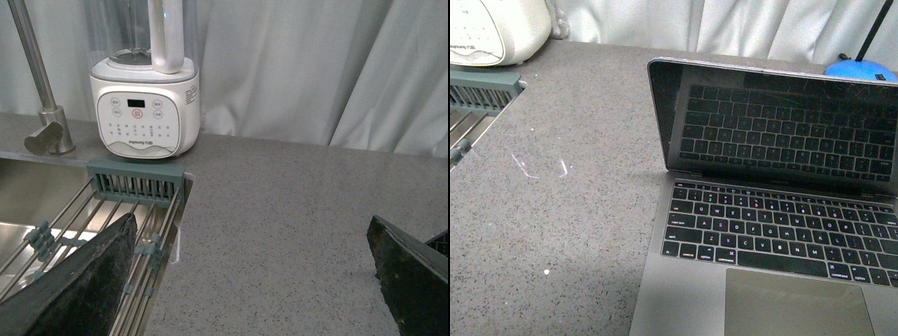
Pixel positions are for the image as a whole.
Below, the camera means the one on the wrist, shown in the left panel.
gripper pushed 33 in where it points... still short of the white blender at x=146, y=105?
No

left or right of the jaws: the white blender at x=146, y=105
Left

